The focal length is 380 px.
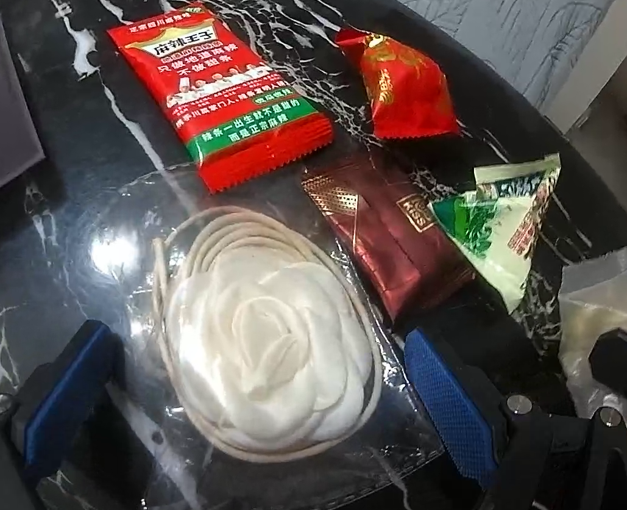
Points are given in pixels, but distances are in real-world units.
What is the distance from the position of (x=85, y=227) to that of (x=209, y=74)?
83mm

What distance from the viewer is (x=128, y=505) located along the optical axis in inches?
3.49

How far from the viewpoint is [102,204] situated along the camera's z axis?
0.412 feet

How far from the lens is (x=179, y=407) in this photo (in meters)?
0.10

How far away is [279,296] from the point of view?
10.5 centimetres

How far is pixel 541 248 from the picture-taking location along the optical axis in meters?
0.15

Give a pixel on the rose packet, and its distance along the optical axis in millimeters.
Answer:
[270,355], 95 millimeters

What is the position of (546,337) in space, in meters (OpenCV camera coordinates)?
(0.102, 0.037, 0.137)

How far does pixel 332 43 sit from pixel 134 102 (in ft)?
0.37

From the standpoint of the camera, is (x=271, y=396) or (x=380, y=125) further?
(x=380, y=125)

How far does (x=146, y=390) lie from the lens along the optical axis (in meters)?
0.10

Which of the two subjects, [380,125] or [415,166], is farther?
[415,166]

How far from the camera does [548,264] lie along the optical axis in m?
0.15

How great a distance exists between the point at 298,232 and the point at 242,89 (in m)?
0.07

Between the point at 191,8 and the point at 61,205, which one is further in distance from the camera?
the point at 191,8

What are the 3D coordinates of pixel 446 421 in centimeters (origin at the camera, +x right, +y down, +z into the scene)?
(3.6, 4.3, 8.6)

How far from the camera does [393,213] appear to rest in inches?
5.15

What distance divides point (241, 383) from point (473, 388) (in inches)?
2.29
